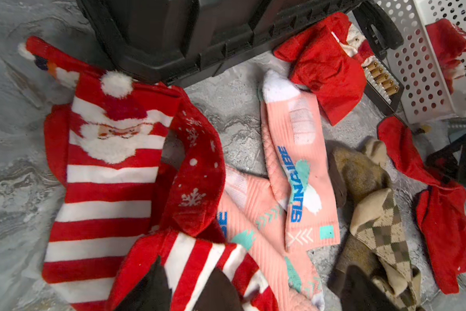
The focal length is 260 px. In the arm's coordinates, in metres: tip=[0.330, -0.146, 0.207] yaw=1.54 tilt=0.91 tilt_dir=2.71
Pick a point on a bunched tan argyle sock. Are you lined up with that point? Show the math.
Bunched tan argyle sock: pixel (380, 227)
Where the gripper would land if lowered straight down: (186, 257)
Offset right in the picture ~ 0.265 m
Offset up in the picture ~ 0.021 m
Picture right, in the arm's axes = (cos(yaw), sin(yaw)) = (cos(1.54), sin(1.54)) = (0.031, 1.000)
Picture up, in the arm's axes = (-sin(yaw), cos(yaw)) = (-1.000, 0.031)
Move = offset right * picture right + offset up * picture up = 0.265 * (0.031, 1.000) + 0.021 * (-1.000, 0.031) = (-0.013, 0.266) m
New position = tip + move = (0.330, -0.146) + (-0.013, 0.266) = (0.317, 0.120) m
Length of the move = sqrt((-0.013)**2 + 0.266**2) = 0.266 m
Lined up (within 0.02 m)? 0.266 >= 0.02, so no
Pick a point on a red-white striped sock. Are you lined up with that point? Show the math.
Red-white striped sock: pixel (187, 268)
Where the gripper would land if lowered straight down: (186, 257)
Offset right in the picture ~ 0.003 m
Offset up in the picture ~ -0.007 m
Picture right, in the arm's axes = (cos(yaw), sin(yaw)) = (cos(1.54), sin(1.54)) = (0.031, 1.000)
Picture up, in the arm's axes = (-sin(yaw), cos(yaw)) = (-1.000, 0.031)
Move = offset right * picture right + offset up * picture up = 0.003 * (0.031, 1.000) + (-0.007) * (-1.000, 0.031) = (0.007, 0.003) m
New position = tip + move = (0.330, -0.146) + (0.007, 0.003) = (0.337, -0.143) m
Length of the move = sqrt(0.007**2 + 0.003**2) = 0.008 m
Lined up (within 0.02 m)? 0.008 < 0.02, so yes
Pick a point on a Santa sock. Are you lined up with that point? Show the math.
Santa sock: pixel (114, 162)
Where the gripper would land if lowered straight down: (186, 257)
Offset right in the picture ~ -0.057 m
Offset up in the picture ~ 0.070 m
Picture right, in the arm's axes = (cos(yaw), sin(yaw)) = (cos(1.54), sin(1.54)) = (0.031, 1.000)
Picture up, in the arm's axes = (-sin(yaw), cos(yaw)) = (-1.000, 0.031)
Move = offset right * picture right + offset up * picture up = -0.057 * (0.031, 1.000) + 0.070 * (-1.000, 0.031) = (-0.072, -0.055) m
New position = tip + move = (0.330, -0.146) + (-0.072, -0.055) = (0.258, -0.201) m
Length of the move = sqrt((-0.072)**2 + (-0.055)**2) = 0.091 m
Lined up (within 0.02 m)? 0.091 >= 0.02, so no
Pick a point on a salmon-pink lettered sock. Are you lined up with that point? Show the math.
Salmon-pink lettered sock: pixel (297, 170)
Where the gripper would land if lowered straight down: (186, 257)
Offset right in the picture ~ 0.134 m
Offset up in the picture ~ 0.081 m
Picture right, in the arm's axes = (cos(yaw), sin(yaw)) = (cos(1.54), sin(1.54)) = (0.031, 1.000)
Picture up, in the arm's axes = (-sin(yaw), cos(yaw)) = (-1.000, 0.031)
Move = offset right * picture right + offset up * picture up = 0.134 * (0.031, 1.000) + 0.081 * (-1.000, 0.031) = (-0.077, 0.137) m
New position = tip + move = (0.330, -0.146) + (-0.077, 0.137) = (0.253, -0.009) m
Length of the move = sqrt((-0.077)**2 + 0.137**2) = 0.157 m
Lined up (within 0.02 m)? 0.157 >= 0.02, so no
